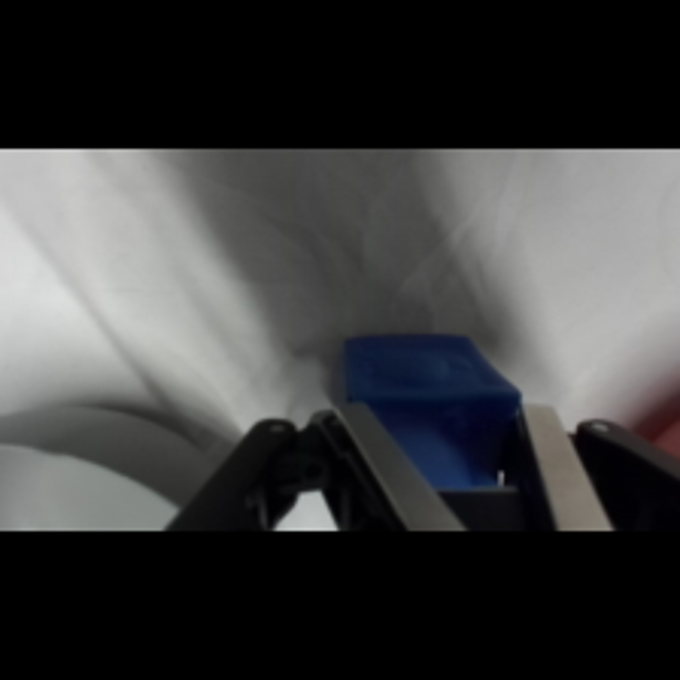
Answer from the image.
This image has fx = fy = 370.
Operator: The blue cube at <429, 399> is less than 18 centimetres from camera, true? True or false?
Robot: True.
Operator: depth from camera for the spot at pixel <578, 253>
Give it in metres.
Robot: Approximately 0.160 metres.
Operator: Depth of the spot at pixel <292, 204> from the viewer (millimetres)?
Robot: Approximately 153 millimetres.
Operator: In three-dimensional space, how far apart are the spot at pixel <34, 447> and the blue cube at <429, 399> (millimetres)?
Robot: Approximately 130 millimetres.
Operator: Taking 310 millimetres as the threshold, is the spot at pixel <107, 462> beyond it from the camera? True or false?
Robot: False.
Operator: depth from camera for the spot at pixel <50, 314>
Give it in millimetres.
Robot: Approximately 168 millimetres.
